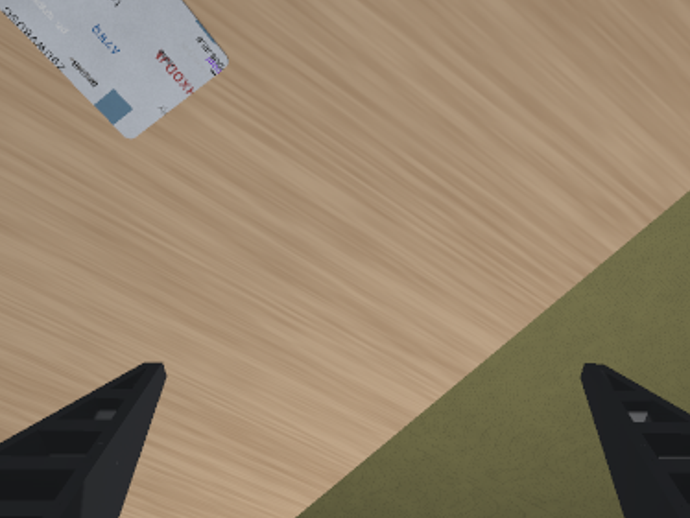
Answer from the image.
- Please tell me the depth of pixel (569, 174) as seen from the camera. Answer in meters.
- Its depth is about 0.208 m.
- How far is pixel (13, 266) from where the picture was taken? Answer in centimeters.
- Looks like 25.4 cm.
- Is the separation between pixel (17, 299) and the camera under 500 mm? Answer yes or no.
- Yes
